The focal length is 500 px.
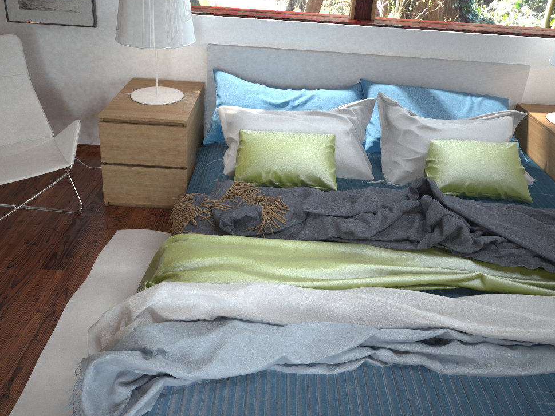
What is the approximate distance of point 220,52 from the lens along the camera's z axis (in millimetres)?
2772

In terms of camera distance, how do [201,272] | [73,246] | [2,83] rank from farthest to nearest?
[2,83] > [73,246] > [201,272]

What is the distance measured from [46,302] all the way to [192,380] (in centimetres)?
96

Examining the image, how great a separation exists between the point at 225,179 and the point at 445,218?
39.6 inches

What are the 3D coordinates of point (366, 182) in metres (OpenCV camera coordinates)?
(0.43, -0.12, 2.41)

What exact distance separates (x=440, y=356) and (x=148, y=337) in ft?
2.69

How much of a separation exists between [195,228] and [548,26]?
7.90 feet

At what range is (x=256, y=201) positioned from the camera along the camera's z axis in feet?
6.68

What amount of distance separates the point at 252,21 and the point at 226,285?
67.2 inches

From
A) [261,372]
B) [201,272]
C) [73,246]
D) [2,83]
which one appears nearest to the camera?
[261,372]

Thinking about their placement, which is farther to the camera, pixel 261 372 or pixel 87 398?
pixel 261 372

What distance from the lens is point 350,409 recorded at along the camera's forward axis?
138cm

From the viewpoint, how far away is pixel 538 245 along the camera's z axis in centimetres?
181

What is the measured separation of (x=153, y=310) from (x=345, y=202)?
809mm

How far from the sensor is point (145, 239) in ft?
7.81

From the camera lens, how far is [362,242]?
6.08ft

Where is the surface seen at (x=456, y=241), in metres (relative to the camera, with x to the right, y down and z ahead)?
(0.63, 0.11, 1.80)

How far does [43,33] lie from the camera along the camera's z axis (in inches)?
108

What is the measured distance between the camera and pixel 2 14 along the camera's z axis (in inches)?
106

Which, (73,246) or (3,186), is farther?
(3,186)

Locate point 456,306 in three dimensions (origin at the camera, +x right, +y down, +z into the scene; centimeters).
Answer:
(56, 30, 164)

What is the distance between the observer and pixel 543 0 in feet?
9.08

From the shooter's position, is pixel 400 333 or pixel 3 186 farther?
pixel 3 186
